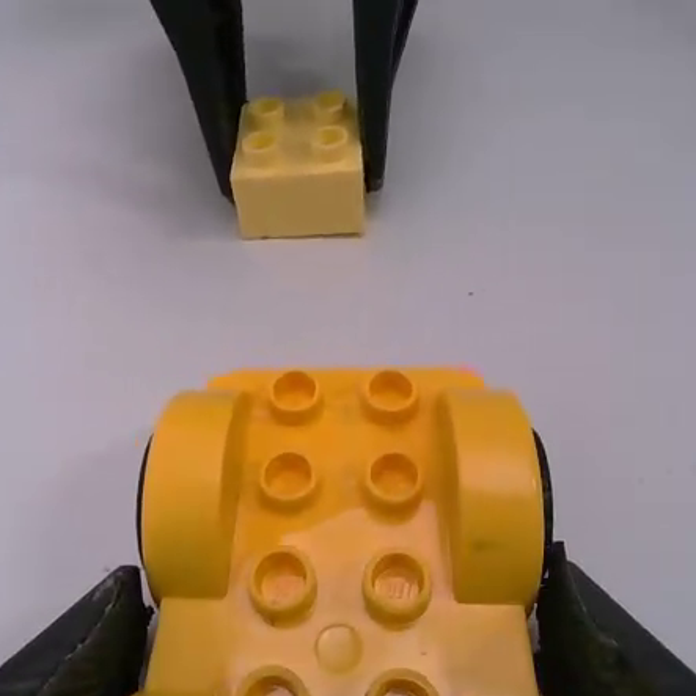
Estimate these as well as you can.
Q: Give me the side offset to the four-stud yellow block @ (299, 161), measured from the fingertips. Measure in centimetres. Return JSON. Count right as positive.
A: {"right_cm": -0.6}
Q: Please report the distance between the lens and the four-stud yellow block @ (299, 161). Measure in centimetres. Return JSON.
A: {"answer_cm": 14.9}
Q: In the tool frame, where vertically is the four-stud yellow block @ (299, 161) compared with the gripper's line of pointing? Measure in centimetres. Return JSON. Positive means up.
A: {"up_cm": 5.6}
